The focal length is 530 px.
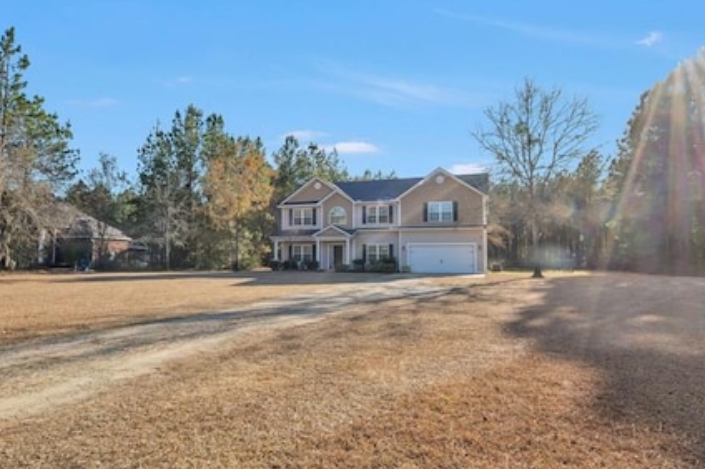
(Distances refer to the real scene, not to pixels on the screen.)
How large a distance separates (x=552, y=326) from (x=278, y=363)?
20.5ft

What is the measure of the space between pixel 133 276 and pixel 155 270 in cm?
1001

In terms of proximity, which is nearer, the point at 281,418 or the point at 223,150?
the point at 281,418

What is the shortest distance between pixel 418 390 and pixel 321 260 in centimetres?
3176

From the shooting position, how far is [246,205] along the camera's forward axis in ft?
134

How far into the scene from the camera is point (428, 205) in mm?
35430

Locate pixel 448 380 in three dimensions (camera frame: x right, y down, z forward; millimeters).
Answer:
(1177, 1804, 6628)

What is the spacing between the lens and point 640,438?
4.76m

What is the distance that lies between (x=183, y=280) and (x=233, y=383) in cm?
2272

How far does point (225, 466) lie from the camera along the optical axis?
4072 mm

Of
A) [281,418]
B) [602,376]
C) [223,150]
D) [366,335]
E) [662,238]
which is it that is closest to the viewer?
[281,418]

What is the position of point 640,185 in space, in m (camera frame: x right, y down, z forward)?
(20.18, -3.45, 37.80)

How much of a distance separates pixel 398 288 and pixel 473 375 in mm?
14445

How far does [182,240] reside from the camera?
43900 mm

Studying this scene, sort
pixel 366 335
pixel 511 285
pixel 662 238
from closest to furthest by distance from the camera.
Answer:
1. pixel 366 335
2. pixel 511 285
3. pixel 662 238

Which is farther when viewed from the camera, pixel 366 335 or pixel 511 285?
pixel 511 285

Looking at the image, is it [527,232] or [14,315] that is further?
[527,232]

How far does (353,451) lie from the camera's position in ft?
14.4

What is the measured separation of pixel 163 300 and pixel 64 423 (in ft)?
39.7

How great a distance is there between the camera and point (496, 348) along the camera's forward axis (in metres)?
8.70

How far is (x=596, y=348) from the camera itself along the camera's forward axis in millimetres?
8781

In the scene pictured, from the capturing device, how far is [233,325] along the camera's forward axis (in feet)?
36.5

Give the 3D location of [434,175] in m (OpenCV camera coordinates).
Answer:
(5.43, -3.93, 35.36)
